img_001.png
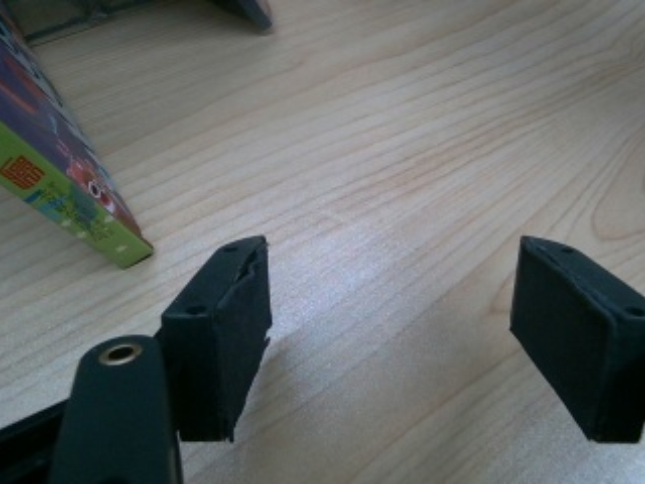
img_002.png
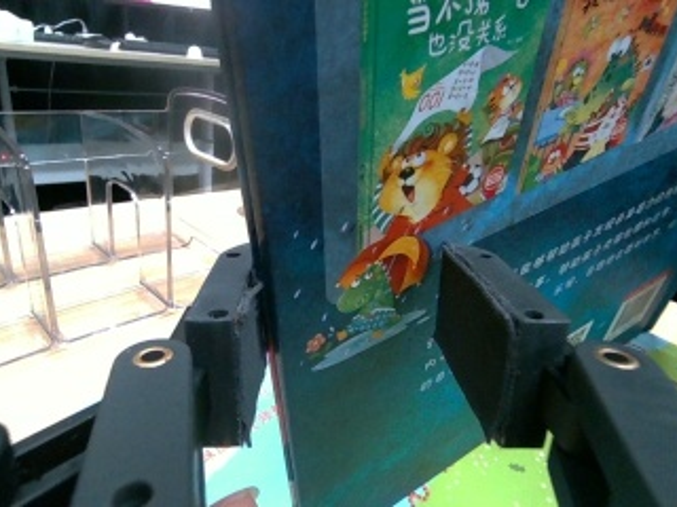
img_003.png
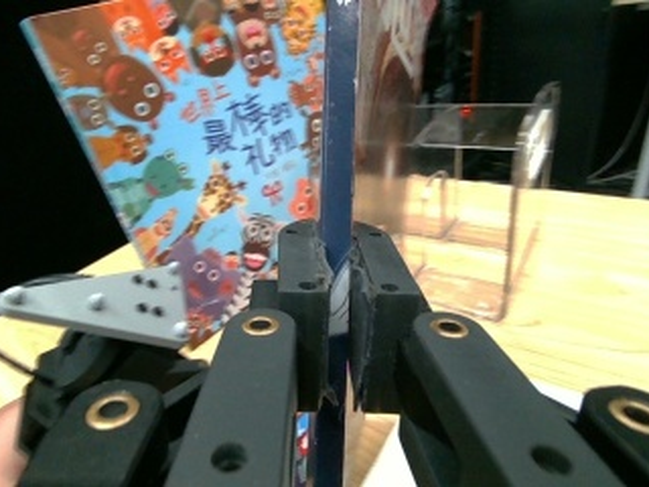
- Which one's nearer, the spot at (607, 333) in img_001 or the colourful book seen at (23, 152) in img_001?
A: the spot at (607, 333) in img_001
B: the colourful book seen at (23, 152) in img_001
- A: the spot at (607, 333) in img_001
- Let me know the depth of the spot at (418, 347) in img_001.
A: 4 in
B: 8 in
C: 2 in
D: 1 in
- A: 4 in
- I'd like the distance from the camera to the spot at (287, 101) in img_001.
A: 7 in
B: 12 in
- A: 7 in
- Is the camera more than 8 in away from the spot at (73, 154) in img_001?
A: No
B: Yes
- A: No
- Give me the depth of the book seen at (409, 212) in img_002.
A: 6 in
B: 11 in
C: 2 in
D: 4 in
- D: 4 in
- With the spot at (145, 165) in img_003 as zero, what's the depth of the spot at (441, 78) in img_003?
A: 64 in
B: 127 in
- A: 64 in
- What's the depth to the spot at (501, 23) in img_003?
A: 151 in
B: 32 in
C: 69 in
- C: 69 in
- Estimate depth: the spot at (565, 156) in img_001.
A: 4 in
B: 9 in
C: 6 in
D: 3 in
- C: 6 in
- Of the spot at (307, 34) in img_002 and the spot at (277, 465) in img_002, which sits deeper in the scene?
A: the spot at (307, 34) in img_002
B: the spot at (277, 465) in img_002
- B: the spot at (277, 465) in img_002
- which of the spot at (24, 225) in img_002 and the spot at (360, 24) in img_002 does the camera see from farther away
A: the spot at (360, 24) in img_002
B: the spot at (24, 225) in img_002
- B: the spot at (24, 225) in img_002
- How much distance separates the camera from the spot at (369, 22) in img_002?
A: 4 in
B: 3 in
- B: 3 in
